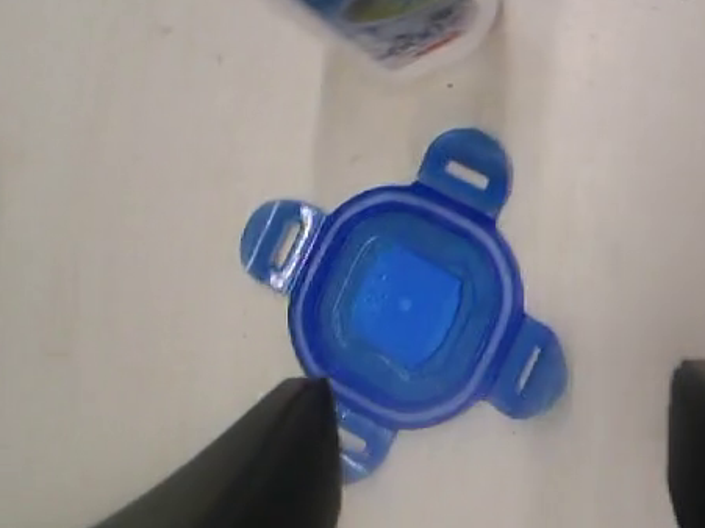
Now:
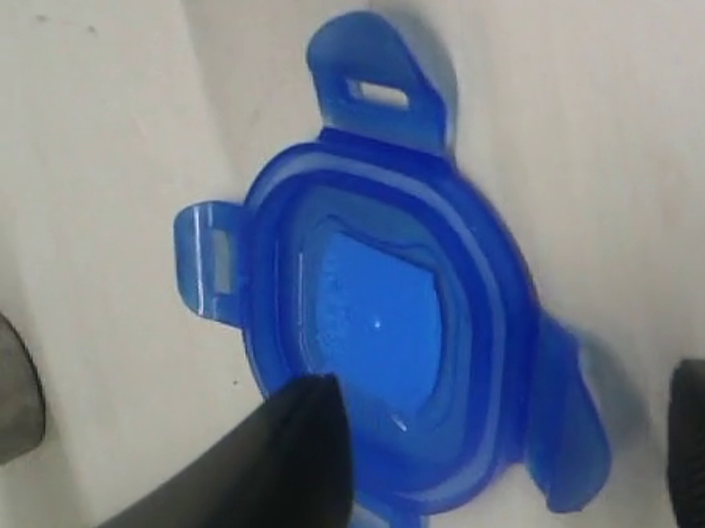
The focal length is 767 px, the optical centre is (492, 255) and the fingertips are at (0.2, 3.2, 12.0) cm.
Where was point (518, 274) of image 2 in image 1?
[519, 291]
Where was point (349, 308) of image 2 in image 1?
[386, 292]
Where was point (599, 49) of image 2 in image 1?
[602, 190]
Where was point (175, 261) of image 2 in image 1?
[243, 234]
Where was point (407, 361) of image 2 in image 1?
[420, 332]
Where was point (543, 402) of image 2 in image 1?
[516, 363]
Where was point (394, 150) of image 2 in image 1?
[463, 207]
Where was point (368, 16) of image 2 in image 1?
[483, 134]
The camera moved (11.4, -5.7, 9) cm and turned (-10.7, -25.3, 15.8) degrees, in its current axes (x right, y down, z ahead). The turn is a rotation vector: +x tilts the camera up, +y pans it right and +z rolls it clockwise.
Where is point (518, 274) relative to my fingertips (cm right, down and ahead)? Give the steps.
Match in image 1: (519, 291)
Lens distortion: small
Corrected for the turn = (519, 291) rotated by (10.7, 25.3, -15.8) degrees = (876, 80)
Parallax in x = 876 − 518 = 358 px
Pixels from centre = 876 − 492 = 384 px
Depth = (focal length × move right − pixels from centre × move ahead) ÷ parallax = (767 × 11.4 − 384 × 9) ÷ 358 = (8743.8 − 3456) ÷ 358 = 5287.8 ÷ 358 = 14.8 cm
Right of the camera = (x − centre x) × depth ÷ focal length = (518 − 492) × 14.8 ÷ 767 = 0.5 cm
Down from the camera = (y − centre y) × depth ÷ focal length = (274 − 255) × 14.8 ÷ 767 = 0.4 cm
Offset = (right, down, depth) − fingertips = (0.5, 0.4, 14.8) − (0.2, 3.2, 12.0) = (0.3, -2.8, 2.8) cm
Between the fingers? no
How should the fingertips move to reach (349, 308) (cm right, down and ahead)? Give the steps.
Match in image 1: (386, 292)
Lens distortion: small
Corrected for the turn = (386, 292) rotated by (10.7, 25.3, -15.8) degrees = (724, 126)
Parallax in x = 724 − 349 = 375 px
Pixels from centre = 724 − 492 = 232 px
Depth = (focal length × move right − pixels from centre × move ahead) ÷ parallax = (767 × 11.4 − 232 × 9) ÷ 375 = (8743.8 − 2088) ÷ 375 = 6655.8 ÷ 375 = 17.7 cm
Right of the camera = (x − centre x) × depth ÷ focal length = (349 − 492) × 17.7 ÷ 767 = -3.3 cm
Down from the camera = (y − centre y) × depth ÷ focal length = (308 − 255) × 17.7 ÷ 767 = 1.2 cm
Offset = (right, down, depth) − fingertips = (-3.3, 1.2, 17.7) − (0.2, 3.2, 12.0) = (-3.5, -2.0, 5.7) cm
Between the fingers? no
